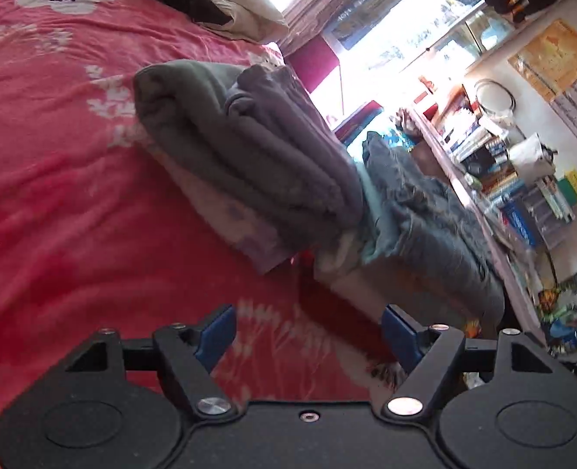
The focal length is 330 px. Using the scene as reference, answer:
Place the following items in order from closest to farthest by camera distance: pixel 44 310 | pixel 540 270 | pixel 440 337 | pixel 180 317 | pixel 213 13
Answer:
pixel 440 337
pixel 44 310
pixel 180 317
pixel 213 13
pixel 540 270

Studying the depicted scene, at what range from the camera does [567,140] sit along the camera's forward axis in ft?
3.25

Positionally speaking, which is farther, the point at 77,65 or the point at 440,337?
the point at 77,65

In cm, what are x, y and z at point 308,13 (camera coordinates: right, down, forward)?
(9.8, -135.0, 164.7)

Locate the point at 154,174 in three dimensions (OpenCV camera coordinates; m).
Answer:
(-0.141, -0.062, 0.316)

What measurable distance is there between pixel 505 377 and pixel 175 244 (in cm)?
28.1

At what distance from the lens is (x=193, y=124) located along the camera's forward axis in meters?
0.29

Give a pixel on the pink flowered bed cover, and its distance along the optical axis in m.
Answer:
(48, 172), 0.227 m

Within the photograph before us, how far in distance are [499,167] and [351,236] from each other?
3.896ft

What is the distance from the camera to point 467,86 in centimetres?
130.2

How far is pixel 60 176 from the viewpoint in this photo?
0.23m

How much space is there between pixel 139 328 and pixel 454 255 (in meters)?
0.29

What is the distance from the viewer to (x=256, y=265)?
1.129 feet

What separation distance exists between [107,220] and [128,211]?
0.078ft

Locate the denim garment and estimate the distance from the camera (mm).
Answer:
[430,225], 288 mm

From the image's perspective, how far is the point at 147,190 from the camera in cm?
29.9

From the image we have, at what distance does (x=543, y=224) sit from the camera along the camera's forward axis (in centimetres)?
102.0

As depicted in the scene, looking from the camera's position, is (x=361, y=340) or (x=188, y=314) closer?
(x=188, y=314)

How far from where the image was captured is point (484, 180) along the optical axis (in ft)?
3.84
